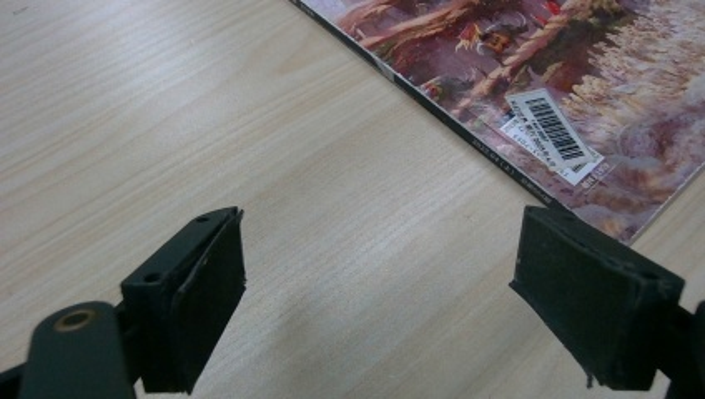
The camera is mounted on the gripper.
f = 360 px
Operator: How far is point <411, 330> from where the picture was taken?
Robot: 12.1 cm
Operator: Which of point <639, 67> and point <30, 283> is at the greater distance from the camera?
Robot: point <639, 67>
Operator: Distance of point <532, 75> relative to point <230, 118>?
Robot: 13.9 cm
Operator: Work out how far point <230, 118> is from the camera's viewpoint.
Robot: 16.8 cm
Operator: I'm checking: point <657, 82> further than 31 cm from the camera? Write 1 for yes and 0 for no.
Robot: 0
Operator: How far into the scene is point <532, 75>, counting from the camera?
Robot: 16.0 cm
Operator: Tell me how far into the scene point <373, 57> sits, measured from the camera.
Robot: 17.4 cm
